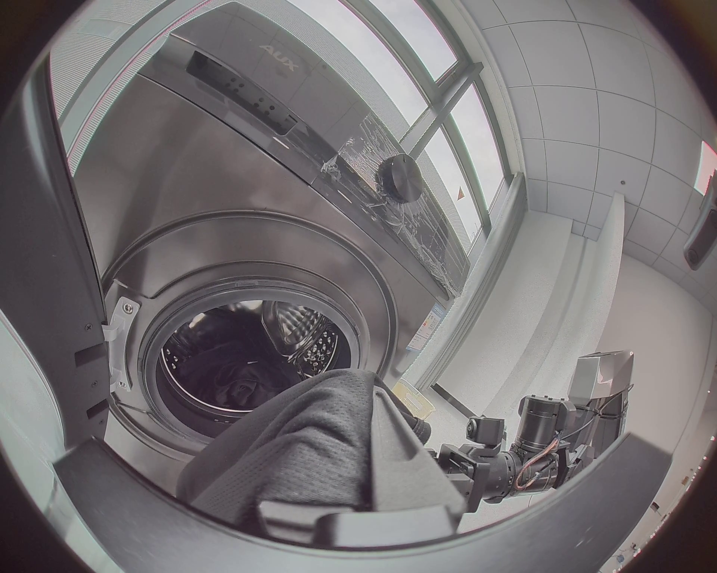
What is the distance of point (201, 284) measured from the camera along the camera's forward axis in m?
0.153

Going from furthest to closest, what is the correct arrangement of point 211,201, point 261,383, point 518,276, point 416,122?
1. point 518,276
2. point 416,122
3. point 261,383
4. point 211,201

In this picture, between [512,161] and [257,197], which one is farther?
[512,161]

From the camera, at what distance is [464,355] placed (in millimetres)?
2056

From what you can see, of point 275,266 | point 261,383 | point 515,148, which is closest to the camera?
point 275,266

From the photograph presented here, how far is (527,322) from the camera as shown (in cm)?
172.7

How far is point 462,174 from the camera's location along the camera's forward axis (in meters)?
1.362

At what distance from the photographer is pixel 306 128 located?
0.136 meters

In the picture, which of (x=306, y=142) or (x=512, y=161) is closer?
(x=306, y=142)

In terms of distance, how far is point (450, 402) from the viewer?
1959 millimetres

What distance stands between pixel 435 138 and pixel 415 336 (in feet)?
4.536

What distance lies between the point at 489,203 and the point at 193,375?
8.460 ft

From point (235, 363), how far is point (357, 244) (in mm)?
345

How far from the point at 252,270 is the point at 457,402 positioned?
256.1cm

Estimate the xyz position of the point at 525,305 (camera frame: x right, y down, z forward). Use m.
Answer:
(1.921, 0.223, 1.791)

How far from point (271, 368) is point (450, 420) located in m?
2.293

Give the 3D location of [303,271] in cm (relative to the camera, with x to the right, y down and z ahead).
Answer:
(-6.0, -1.6, 20.9)

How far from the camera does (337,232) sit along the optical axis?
0.203m

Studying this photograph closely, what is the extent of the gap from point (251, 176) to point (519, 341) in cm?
256.9

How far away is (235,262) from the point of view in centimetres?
16.6

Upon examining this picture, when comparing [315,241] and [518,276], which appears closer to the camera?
[315,241]

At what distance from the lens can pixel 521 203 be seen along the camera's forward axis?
1863 millimetres

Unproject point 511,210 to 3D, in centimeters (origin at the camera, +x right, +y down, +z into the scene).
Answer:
(169.6, -84.1, 170.1)
